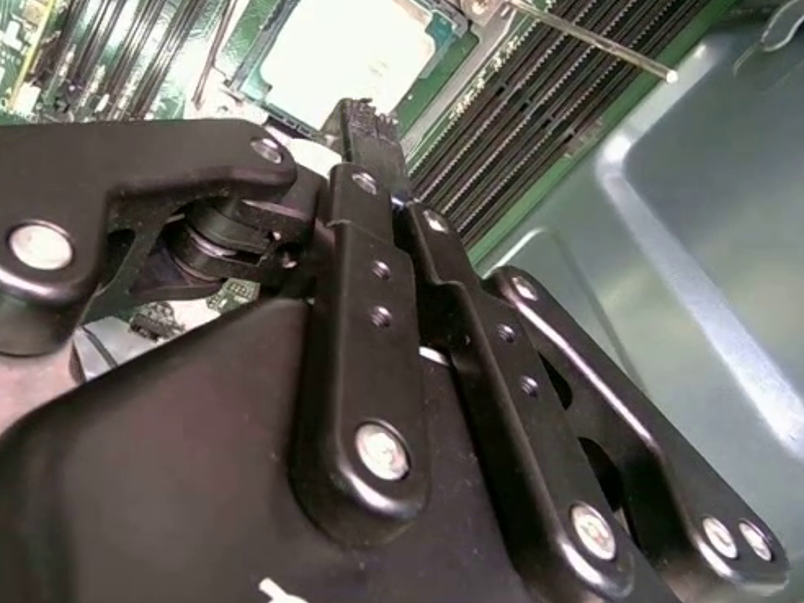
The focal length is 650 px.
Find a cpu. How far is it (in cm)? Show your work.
Pixel: (347, 44)
Endpoints: (289, 15), (403, 95)
Apparent size = sqrt((403 - 289)^2 + (95 - 15)^2) = 139 px
Actual size: about 4.3 cm
Distance from the camera = focal length * actual size / apparent size = 650 * 4.3 / 139 = 20.1 cm
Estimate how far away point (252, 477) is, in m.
0.066
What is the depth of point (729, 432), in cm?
14.4
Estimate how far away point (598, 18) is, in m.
0.196
